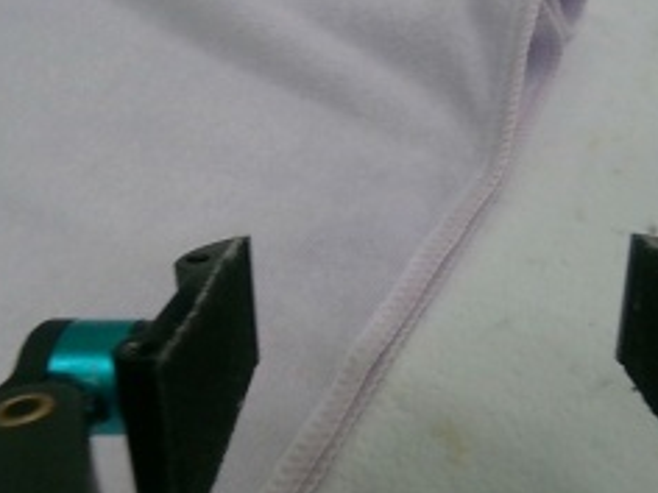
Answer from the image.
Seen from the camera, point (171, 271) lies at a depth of 17.5 cm.
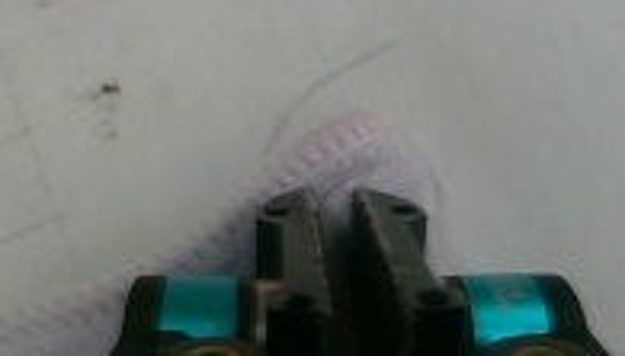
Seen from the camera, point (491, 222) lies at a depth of 11.9 cm.
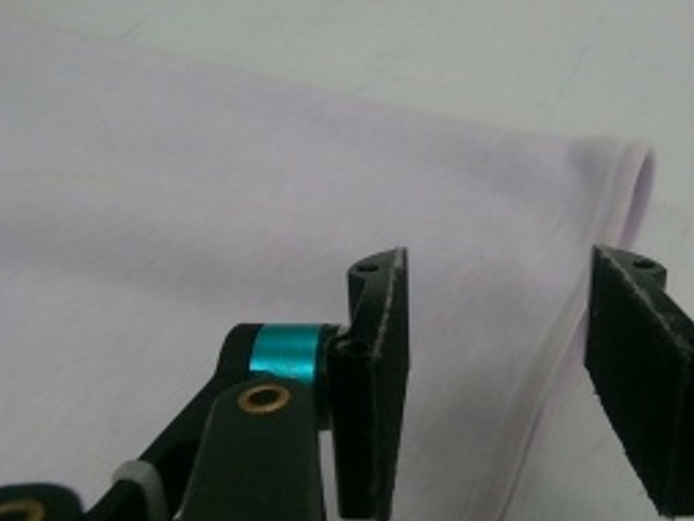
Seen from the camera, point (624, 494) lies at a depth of 12.2 cm.
